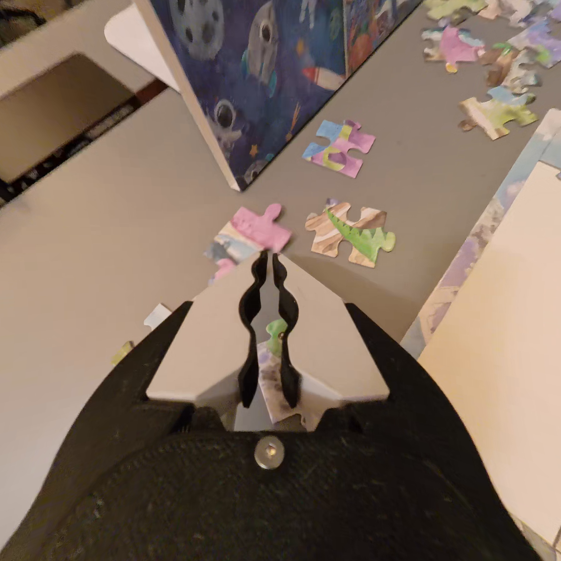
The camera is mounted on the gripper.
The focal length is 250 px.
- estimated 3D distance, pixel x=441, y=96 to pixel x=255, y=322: 255 millimetres.
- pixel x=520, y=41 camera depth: 244 millimetres.
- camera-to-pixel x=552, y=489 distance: 134 millimetres.
